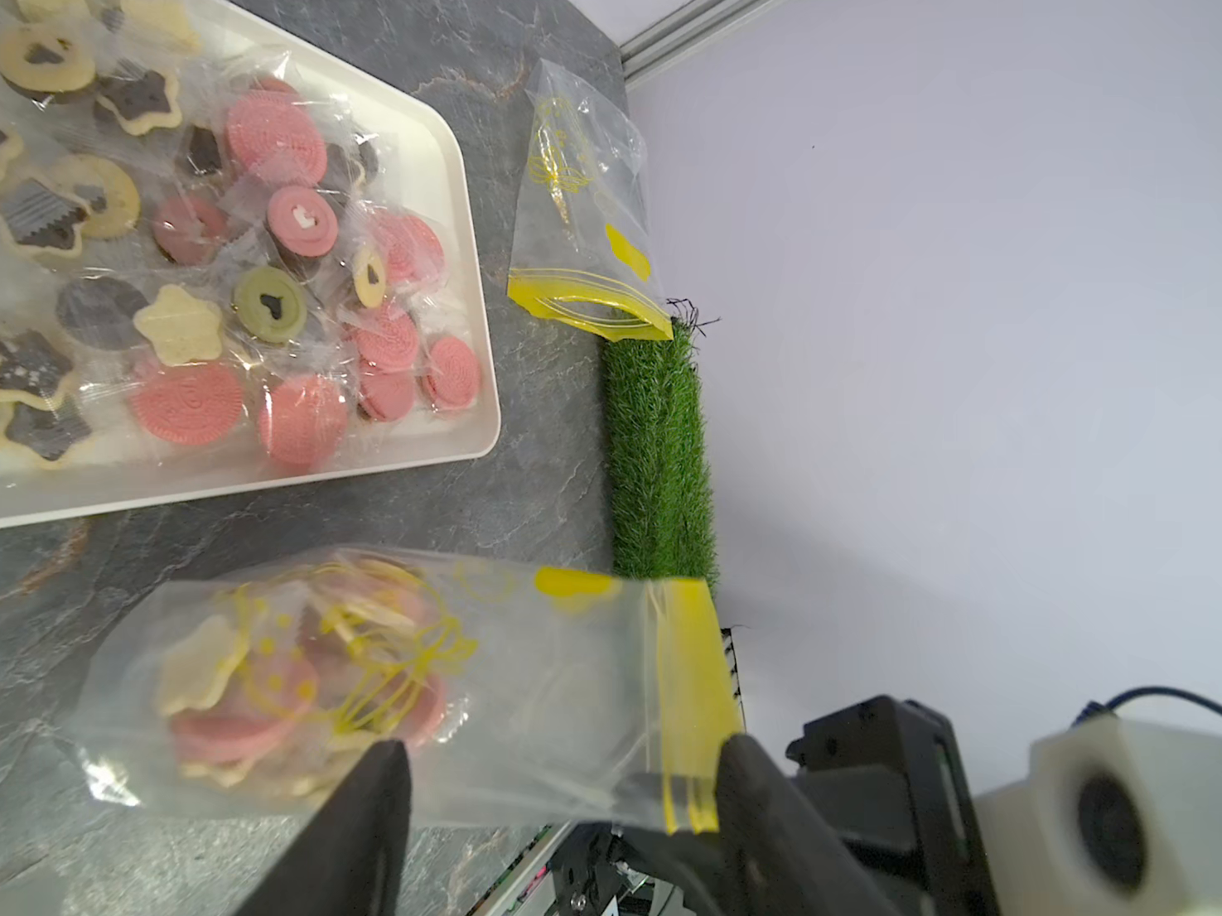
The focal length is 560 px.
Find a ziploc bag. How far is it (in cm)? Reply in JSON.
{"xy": [582, 280], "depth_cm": 45.7}
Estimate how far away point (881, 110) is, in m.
0.599
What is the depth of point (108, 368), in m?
0.219
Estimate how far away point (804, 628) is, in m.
0.711
